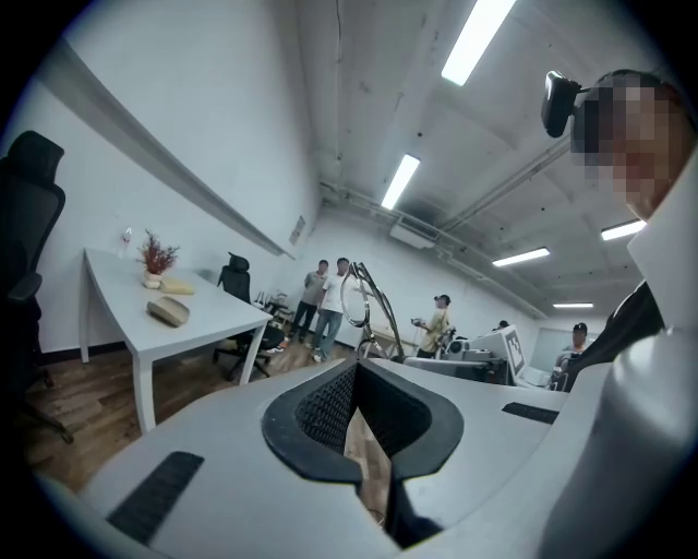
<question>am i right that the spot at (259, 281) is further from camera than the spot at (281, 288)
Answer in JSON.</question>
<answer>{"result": false}</answer>
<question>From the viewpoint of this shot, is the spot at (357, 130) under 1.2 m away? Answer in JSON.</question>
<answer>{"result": false}</answer>
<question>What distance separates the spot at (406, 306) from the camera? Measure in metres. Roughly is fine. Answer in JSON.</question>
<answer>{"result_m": 3.8}</answer>
